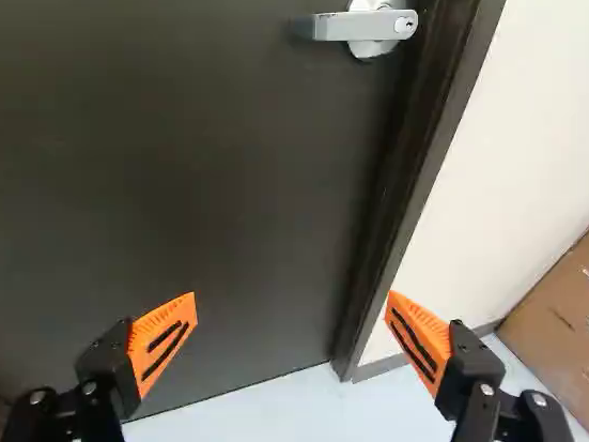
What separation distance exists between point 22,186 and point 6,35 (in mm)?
174

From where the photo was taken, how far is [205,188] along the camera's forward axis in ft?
1.32

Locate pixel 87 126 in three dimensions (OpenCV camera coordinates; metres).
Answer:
(-0.257, -0.116, 0.317)

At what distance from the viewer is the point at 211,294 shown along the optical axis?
529mm

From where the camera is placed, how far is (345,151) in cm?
45.1

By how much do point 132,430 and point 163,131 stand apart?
83.7 cm

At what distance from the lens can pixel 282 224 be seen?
0.49 m

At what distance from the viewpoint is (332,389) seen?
784 mm

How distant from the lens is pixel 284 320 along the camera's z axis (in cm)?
68.0

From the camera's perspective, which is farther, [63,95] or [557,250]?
[557,250]

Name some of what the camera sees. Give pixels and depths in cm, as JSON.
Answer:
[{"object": "closed dark door", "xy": [149, 186], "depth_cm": 37.5}]

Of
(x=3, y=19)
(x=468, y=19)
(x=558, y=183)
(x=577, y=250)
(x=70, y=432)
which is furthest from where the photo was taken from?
(x=577, y=250)

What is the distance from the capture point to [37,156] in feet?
1.04

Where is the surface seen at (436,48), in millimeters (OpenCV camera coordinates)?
(183, -221, 351)

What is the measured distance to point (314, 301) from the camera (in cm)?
67.6

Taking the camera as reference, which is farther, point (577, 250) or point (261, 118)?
point (577, 250)

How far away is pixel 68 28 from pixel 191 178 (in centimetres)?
19.8

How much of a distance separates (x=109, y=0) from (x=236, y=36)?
5.11 inches
